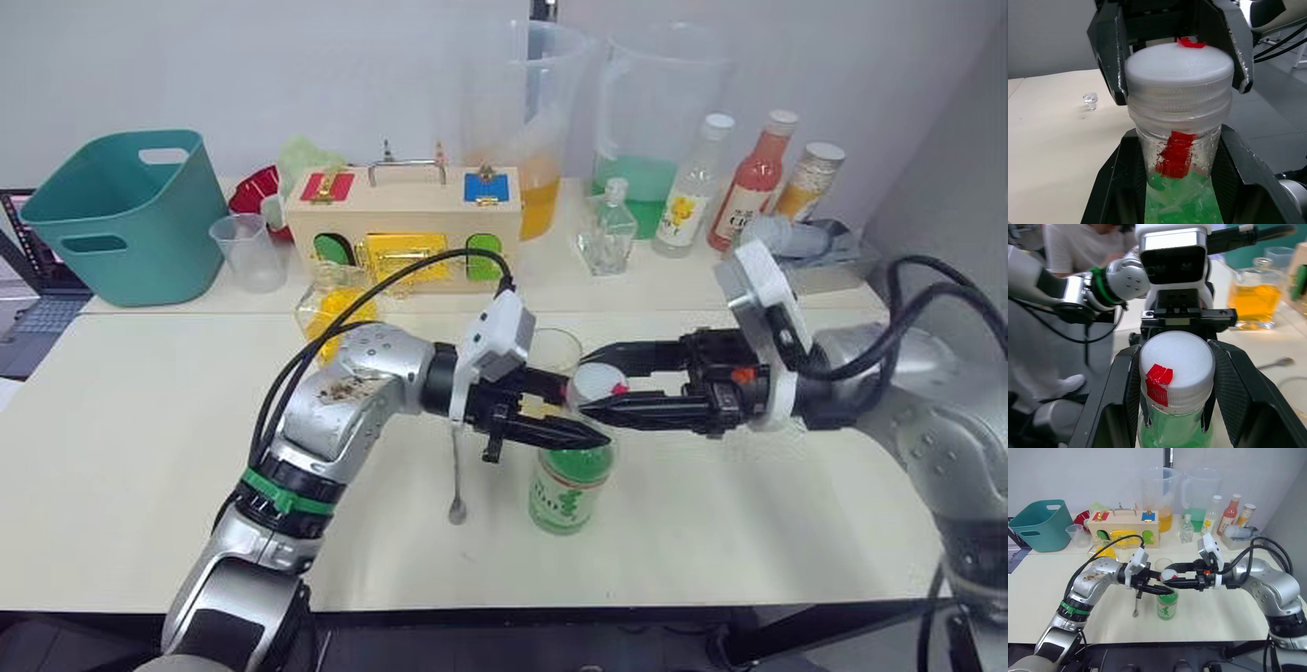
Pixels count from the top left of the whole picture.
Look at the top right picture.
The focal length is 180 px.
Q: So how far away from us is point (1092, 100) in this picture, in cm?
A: 38.0 centimetres, roughly.
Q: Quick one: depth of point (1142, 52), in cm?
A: It's 6.4 centimetres away.
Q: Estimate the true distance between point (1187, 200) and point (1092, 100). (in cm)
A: Close to 34.1 centimetres.
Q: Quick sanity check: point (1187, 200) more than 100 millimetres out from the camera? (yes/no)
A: No.
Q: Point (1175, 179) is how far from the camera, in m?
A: It's 0.068 metres away.
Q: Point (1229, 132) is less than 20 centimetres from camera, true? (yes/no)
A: Yes.
